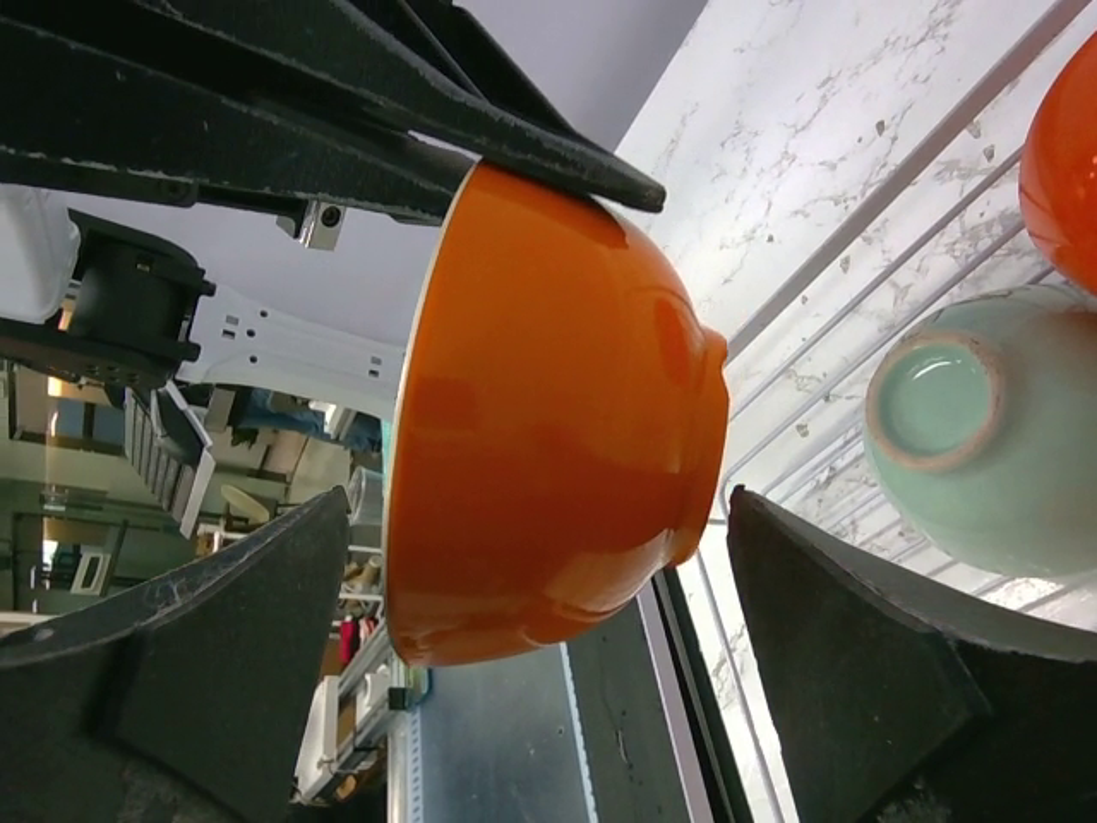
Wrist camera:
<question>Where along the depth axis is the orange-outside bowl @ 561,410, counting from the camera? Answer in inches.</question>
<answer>~4.3 in</answer>
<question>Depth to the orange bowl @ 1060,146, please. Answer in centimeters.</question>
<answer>~20.7 cm</answer>
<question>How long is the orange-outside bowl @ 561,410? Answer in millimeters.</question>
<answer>~88 mm</answer>
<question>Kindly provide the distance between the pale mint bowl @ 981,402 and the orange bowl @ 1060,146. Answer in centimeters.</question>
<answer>~8.3 cm</answer>
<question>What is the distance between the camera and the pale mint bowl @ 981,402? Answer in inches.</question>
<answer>~9.1 in</answer>
